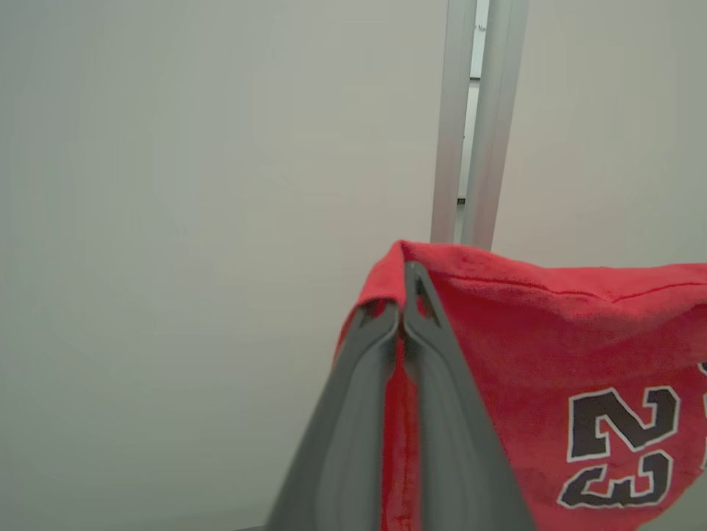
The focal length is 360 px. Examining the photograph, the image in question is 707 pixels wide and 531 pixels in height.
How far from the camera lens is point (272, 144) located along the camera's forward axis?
0.37 metres

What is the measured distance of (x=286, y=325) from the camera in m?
0.45

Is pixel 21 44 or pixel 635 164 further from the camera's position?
pixel 635 164

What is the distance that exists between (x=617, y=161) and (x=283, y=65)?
39.5 centimetres

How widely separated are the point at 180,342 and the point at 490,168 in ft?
1.38

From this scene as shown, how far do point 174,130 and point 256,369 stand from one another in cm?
29.3

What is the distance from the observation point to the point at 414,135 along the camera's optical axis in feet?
1.22

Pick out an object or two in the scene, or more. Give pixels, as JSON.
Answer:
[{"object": "red garment", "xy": [579, 354]}]

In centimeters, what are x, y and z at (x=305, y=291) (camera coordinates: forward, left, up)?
(43.5, 5.7, -3.1)

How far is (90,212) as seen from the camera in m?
0.38

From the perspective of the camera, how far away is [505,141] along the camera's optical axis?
379 mm

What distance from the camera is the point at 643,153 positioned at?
1.291 feet

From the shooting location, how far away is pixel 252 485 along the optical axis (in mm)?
553

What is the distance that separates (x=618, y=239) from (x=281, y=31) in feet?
1.54

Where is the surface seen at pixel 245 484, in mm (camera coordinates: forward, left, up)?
(551, 160, -326)

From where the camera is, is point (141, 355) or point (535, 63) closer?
point (535, 63)

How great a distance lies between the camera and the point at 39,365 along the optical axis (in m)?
0.45
